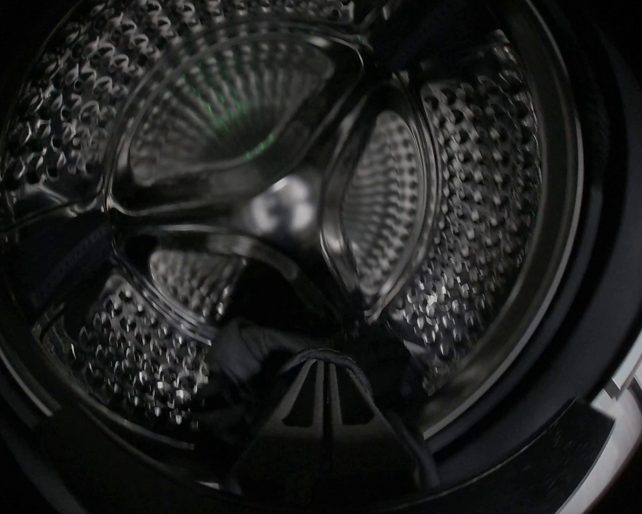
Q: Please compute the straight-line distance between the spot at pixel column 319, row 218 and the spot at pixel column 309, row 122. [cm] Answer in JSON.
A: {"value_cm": 11}
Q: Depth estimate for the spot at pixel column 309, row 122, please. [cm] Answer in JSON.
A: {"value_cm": 17}
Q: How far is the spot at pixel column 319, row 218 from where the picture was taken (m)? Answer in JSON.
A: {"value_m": 0.21}
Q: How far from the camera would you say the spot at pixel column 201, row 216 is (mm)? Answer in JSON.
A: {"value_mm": 189}
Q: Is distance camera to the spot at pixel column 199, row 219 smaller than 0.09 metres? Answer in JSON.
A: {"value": false}
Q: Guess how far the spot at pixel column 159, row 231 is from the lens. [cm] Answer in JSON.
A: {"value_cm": 19}
